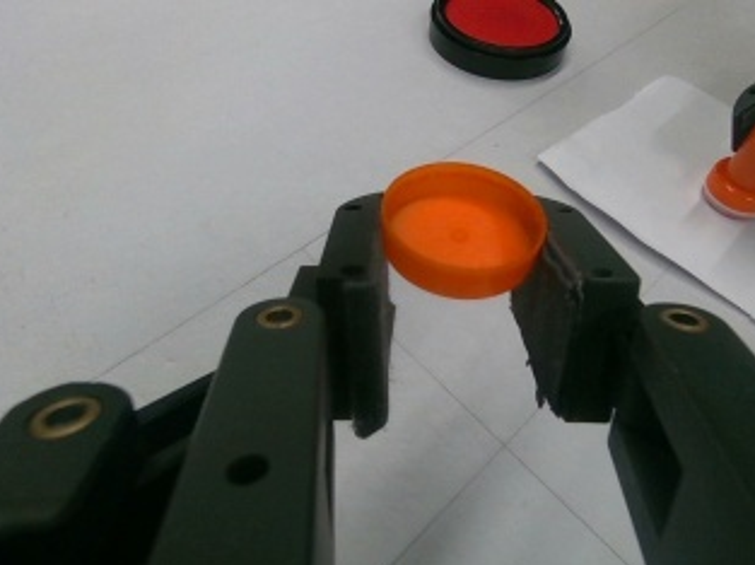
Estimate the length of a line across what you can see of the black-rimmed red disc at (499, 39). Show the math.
True size ≈ 6.4 cm
Opposite edges: (432, 39), (568, 39)
Apparent size = 568 - 432 = 136 px
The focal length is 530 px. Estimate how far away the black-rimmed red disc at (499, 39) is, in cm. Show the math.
Depth = focal length × true size / apparent size = 530 × 6.4 / 136 = 24.9 cm
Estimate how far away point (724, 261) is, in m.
0.194
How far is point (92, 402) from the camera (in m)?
0.062
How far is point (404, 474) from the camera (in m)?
0.142
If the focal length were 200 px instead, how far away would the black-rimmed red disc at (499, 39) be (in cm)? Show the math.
Depth = focal length × true size / apparent size = 200 × 6.4 / 136 = 9.4 cm
